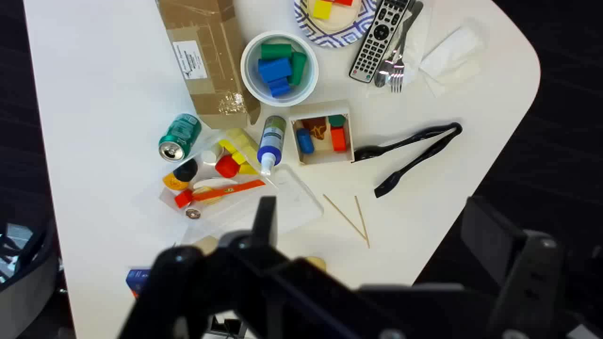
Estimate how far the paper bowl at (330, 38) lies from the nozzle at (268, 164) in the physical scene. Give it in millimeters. 277 mm
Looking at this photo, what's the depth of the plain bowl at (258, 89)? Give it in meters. 0.703 m
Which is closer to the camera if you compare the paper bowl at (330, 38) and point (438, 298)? Point (438, 298)
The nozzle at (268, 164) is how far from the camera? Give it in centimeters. 67.8 cm
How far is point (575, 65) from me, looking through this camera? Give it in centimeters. 156.9 cm
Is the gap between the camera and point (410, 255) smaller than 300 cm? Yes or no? Yes
